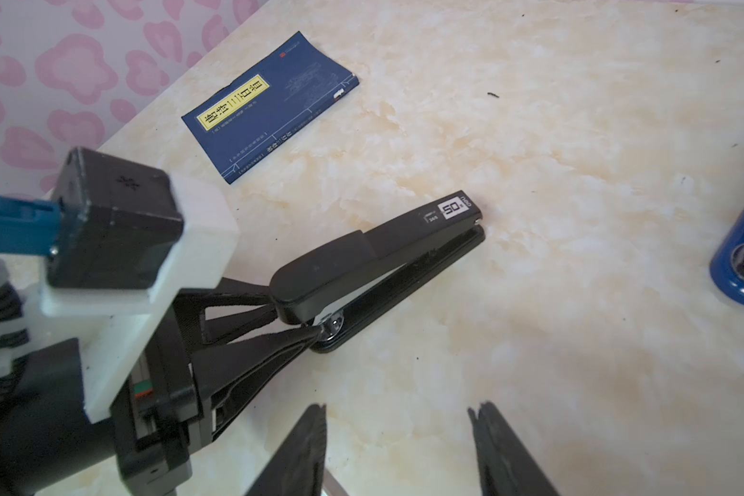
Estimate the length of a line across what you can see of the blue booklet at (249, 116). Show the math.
Actual span ≈ 18.2 cm
Opposite edges: (205, 151), (327, 57)
Span in pixels = √((327 - 205)² + (151 - 57)²) = 154 px
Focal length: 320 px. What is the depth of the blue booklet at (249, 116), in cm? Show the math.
Depth = focal length · actual span / span in pixels = 320 · 18.2 / 154 = 37.8 cm
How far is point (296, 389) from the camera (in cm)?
22.3
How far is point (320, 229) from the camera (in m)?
0.287
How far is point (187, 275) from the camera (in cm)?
10.9
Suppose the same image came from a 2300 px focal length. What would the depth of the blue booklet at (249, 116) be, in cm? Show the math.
Depth = focal length · actual span / span in pixels = 2300 · 18.2 / 154 = 271.8 cm
